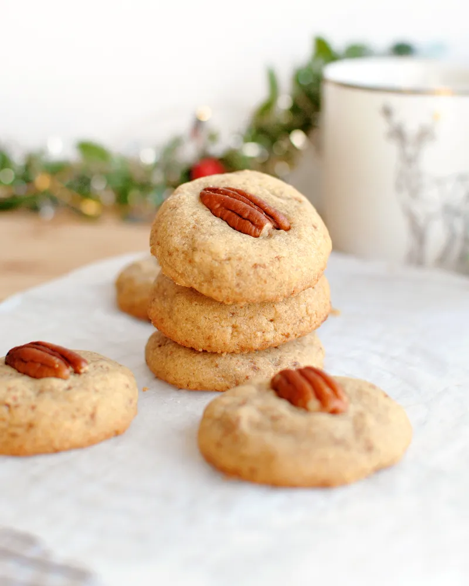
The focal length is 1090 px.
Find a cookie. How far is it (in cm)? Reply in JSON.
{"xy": [302, 436], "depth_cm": 29.3}
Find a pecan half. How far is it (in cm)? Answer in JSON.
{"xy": [243, 210], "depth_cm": 33.3}
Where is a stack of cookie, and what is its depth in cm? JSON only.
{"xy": [237, 282], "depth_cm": 32.0}
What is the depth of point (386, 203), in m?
0.443
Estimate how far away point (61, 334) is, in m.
0.387
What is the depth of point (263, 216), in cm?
33.4
